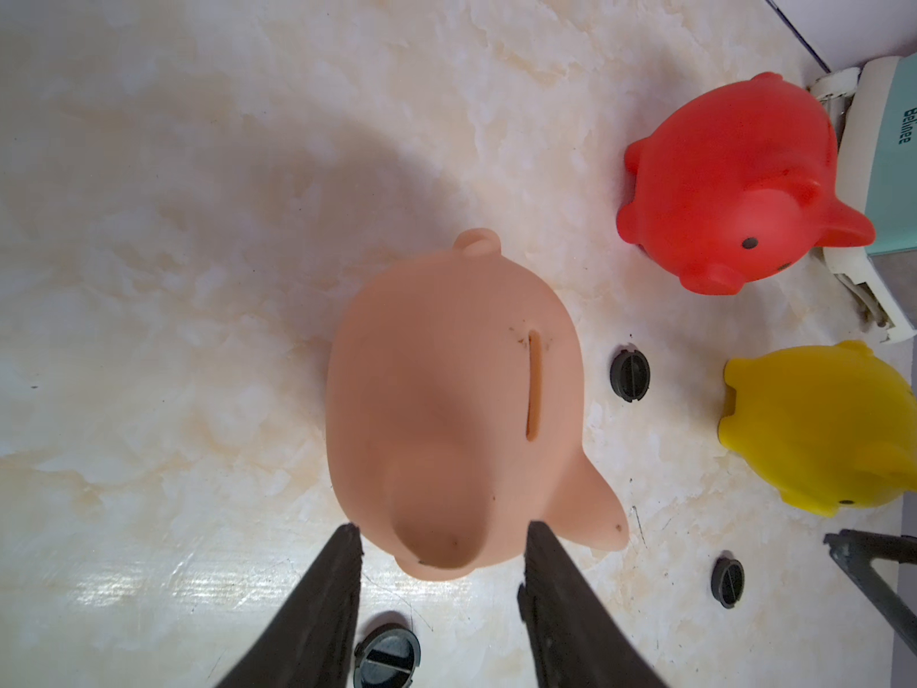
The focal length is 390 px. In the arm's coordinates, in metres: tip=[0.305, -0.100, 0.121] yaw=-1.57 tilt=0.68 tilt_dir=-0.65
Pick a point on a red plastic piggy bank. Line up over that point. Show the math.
Red plastic piggy bank: pixel (733, 206)
Going straight down, the gripper lands at: (439, 547)
Gap right in the image ≈ 0.190 m
Gap up in the image ≈ 0.118 m
Image right, in the arm's axes = (cos(yaw), sin(yaw)) = (cos(-1.57), sin(-1.57)) = (0.001, -1.000)
Image up, in the arm's axes = (-sin(yaw), cos(yaw)) = (1.000, 0.001)
Move = gap right × image right + gap up × image up = 0.190 × (0.001, -1.000) + 0.118 × (1.000, 0.001) = (0.118, -0.190) m
Goal = tip + move = (0.305, -0.100) + (0.118, -0.190) = (0.423, -0.290) m
Distance to move = √(0.118² + (-0.190)²) = 0.224 m
Lined up before moving (within 0.02 m)? 0.224 ≥ 0.02, so no
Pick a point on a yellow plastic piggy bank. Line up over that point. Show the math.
Yellow plastic piggy bank: pixel (825, 428)
Going straight down, the gripper lands at: (439, 547)
Gap right in the image ≈ 0.314 m
Gap up in the image ≈ -0.005 m, ignoring height (the point only appears above the landing spot because of the viewpoint)
Image right, in the arm's axes = (cos(yaw), sin(yaw)) = (cos(-1.57), sin(-1.57)) = (0.001, -1.000)
Image up, in the arm's axes = (-sin(yaw), cos(yaw)) = (1.000, 0.001)
Move = gap right × image right + gap up × image up = 0.314 × (0.001, -1.000) + (-0.005) × (1.000, 0.001) = (-0.005, -0.314) m
Goal = tip + move = (0.305, -0.100) + (-0.005, -0.314) = (0.300, -0.414) m
Distance to move = √((-0.005)² + (-0.314)²) = 0.314 m
Lined up before moving (within 0.02 m)? 0.314 ≥ 0.02, so no
